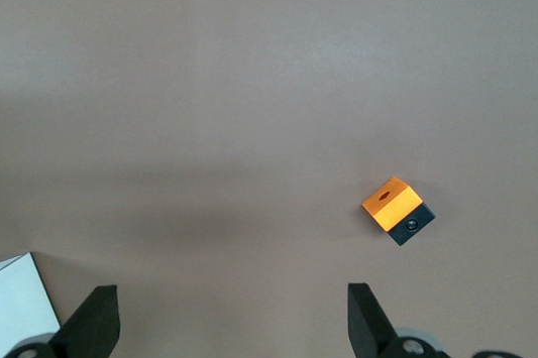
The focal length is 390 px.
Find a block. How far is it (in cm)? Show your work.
Location: (396, 207)
Endpoints: (380, 188), (417, 231)
Apparent span = sqrt((417 - 380)^2 + (231 - 188)^2) = 57 px
Physical span ≈ 8.7 cm
Depth = focal length * physical span / apparent span = 390 * 8.7 / 57 = 59.5 cm
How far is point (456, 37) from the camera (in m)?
0.615
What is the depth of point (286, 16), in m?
0.620
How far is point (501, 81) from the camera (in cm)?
62.1
